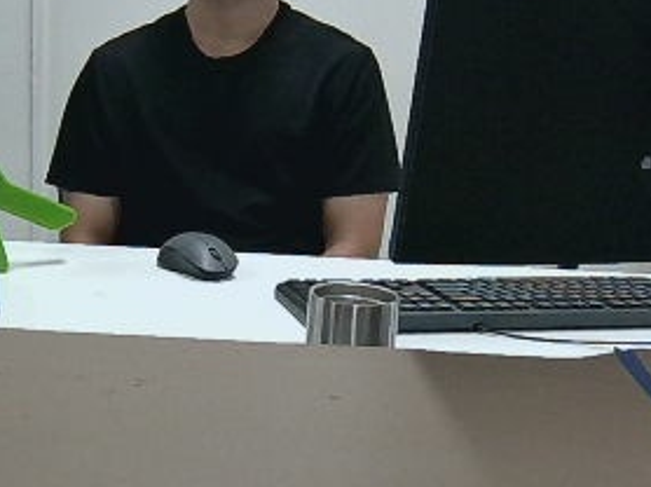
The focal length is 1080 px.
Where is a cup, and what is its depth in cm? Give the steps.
Position in the image: (347, 312)
Opposite edges: (305, 313), (396, 313)
Size in pixels = 396 - 305 = 91 px
Real size ≈ 5.6 cm
Depth = focal length × real size / size in pixels = 1080 × 5.6 / 91 = 66.5 cm
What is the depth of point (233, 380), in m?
0.572
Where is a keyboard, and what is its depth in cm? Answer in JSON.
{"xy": [497, 300], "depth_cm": 109.0}
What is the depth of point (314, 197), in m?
1.522
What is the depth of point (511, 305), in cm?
107.5
